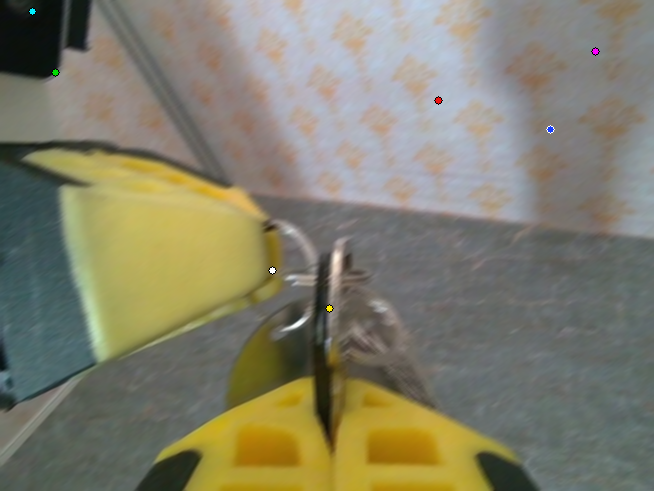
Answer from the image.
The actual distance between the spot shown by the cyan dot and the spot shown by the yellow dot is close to 120 mm.
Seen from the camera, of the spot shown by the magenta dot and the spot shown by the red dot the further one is the spot shown by the red dot.
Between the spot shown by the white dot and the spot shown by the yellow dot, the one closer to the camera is the spot shown by the yellow dot.
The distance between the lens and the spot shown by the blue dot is 493 mm.
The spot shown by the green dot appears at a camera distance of 129 mm.
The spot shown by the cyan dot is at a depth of 119 mm.
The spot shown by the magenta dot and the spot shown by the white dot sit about 458 mm from each other.
